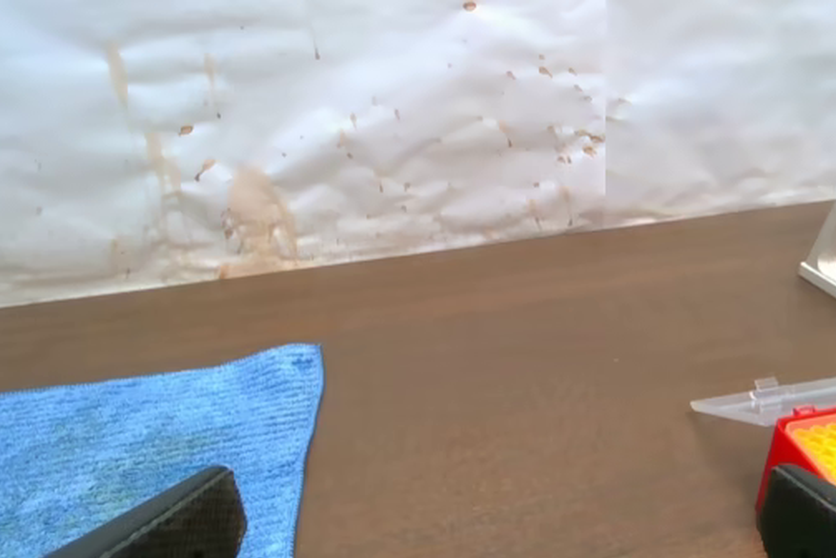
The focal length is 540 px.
Query: How far forward until the jaws are level with the blue cloth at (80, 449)?
Result: 18.6 centimetres.
Query: How far across, left or right, is the blue cloth from the jaws?
Result: 28.6 centimetres to the left.
